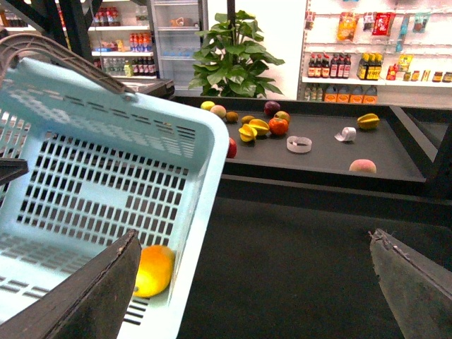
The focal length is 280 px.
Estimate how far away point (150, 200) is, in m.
0.50
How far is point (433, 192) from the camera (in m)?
0.75
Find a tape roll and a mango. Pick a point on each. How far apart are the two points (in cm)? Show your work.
Tape roll: pixel (298, 145), depth: about 117.3 cm
Mango: pixel (152, 270), depth: about 40.5 cm
Gap across the image: about 48.1 cm
Depth gap = 117.3 - 40.5 = 76.8 cm
Distance = sqrt(gap across the image^2 + depth gap^2) = sqrt(48.1^2 + 76.8^2) = 90.6 cm
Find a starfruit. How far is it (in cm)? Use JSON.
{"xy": [367, 122], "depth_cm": 131.9}
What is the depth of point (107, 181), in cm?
50.1
